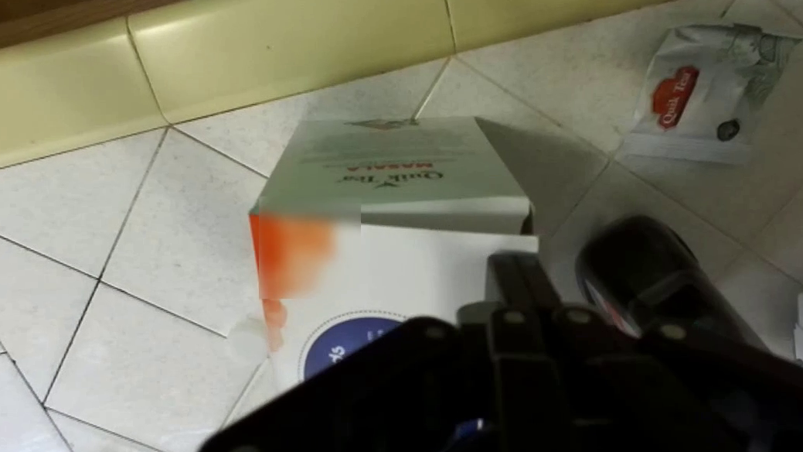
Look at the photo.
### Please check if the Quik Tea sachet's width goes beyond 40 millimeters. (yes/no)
yes

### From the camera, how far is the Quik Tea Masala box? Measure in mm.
216 millimeters

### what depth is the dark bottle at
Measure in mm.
271 millimeters

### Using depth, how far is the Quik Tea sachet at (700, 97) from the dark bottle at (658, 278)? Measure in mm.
103 millimeters

